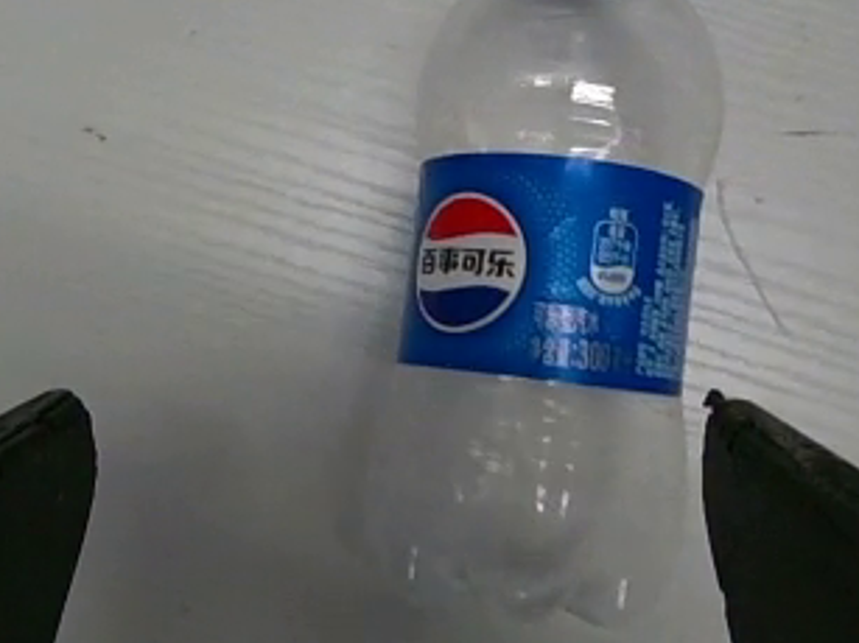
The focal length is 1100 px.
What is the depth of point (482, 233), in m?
0.200
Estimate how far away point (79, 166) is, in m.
0.248
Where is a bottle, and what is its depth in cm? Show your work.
Position in the image: (524, 496)
Edge pixels: (421, 201), (698, 240)
Size in pixels = sqrt((698 - 421)**2 + (240 - 201)**2) = 280 px
Actual size ~ 5.3 cm
Depth = focal length * actual size / size in pixels = 1100 * 5.3 / 280 = 20.8 cm
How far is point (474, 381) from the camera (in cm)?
19.9
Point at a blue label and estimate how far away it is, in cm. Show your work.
Position in the image: (555, 261)
Edge pixels: (416, 252), (689, 284)
Size in pixels = sqrt((689 - 416)**2 + (284 - 252)**2) = 275 px
Actual size ~ 5.1 cm
Depth = focal length * actual size / size in pixels = 1100 * 5.1 / 275 = 20.4 cm
